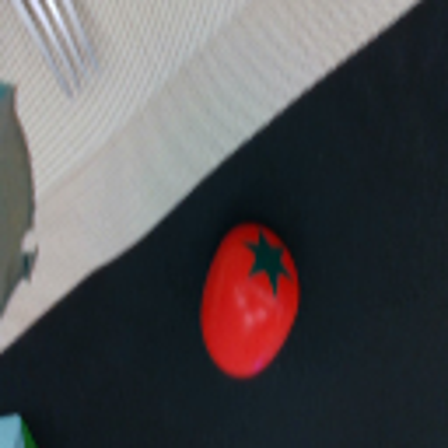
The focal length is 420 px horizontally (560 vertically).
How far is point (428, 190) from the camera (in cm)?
21.1
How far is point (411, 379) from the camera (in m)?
0.270
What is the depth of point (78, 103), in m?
0.187
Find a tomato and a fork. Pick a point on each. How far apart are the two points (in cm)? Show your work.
Tomato: pixel (250, 299), depth ≈ 20.3 cm
Fork: pixel (57, 29), depth ≈ 17.0 cm
Difference across the image ≈ 11.5 cm
Depth difference = 20.3 − 17.0 = 3.3 cm
Straight-line distance = √(difference across the image² + depth difference²) = √(11.5² + 3.3²) = 12.0 cm
